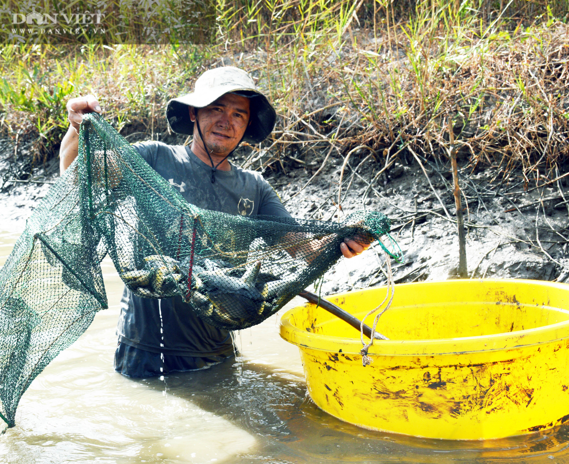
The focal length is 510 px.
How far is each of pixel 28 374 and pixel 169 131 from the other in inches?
159

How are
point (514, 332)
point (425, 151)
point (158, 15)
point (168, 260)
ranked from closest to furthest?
point (514, 332) → point (168, 260) → point (425, 151) → point (158, 15)

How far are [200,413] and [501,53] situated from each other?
3.54 meters

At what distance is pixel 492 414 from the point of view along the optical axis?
1.76 metres

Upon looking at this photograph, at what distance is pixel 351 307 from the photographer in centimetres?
242

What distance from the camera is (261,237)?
204cm

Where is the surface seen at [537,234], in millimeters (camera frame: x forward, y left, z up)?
(3150, -1572, -16)

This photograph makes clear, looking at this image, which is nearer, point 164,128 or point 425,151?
point 425,151

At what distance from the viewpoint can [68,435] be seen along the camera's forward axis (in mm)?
1954

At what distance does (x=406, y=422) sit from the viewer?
1.82 m

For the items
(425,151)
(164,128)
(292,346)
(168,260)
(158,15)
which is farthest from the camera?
(158,15)

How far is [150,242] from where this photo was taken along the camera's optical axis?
6.64ft

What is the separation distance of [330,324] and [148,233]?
100cm

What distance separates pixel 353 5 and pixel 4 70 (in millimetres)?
5416

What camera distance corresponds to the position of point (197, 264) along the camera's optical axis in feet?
6.37

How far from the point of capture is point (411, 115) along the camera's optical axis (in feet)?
12.7

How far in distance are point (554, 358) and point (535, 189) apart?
6.50ft

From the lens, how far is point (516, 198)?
348cm

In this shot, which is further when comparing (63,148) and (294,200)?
(294,200)

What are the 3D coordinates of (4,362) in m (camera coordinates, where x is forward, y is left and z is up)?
(1.92, 1.06, -0.49)

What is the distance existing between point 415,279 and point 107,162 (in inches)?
82.6

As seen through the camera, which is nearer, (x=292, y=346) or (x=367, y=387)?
(x=367, y=387)

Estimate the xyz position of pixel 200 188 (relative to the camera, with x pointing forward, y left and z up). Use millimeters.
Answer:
(2518, 417, 215)
